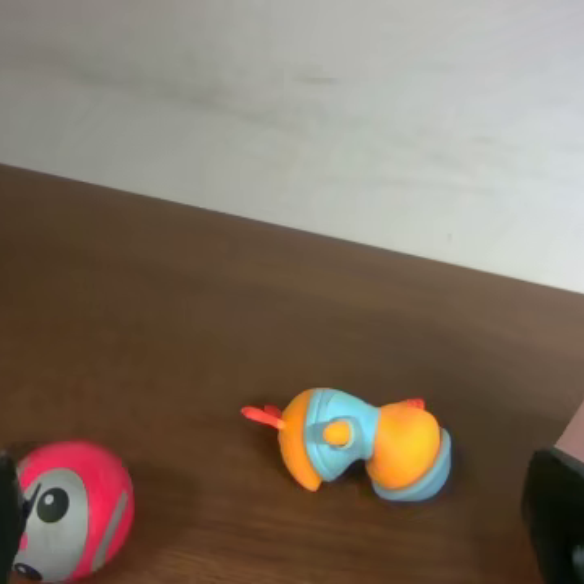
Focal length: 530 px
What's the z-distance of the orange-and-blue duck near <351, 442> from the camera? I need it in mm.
283 mm

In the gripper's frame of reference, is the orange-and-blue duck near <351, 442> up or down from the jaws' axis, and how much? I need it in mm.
down by 124 mm

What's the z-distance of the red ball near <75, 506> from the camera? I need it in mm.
210 mm

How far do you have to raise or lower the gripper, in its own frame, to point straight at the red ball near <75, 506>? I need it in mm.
down by 97 mm

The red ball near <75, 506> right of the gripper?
no

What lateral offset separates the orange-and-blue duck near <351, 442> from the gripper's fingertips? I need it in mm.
right by 39 mm

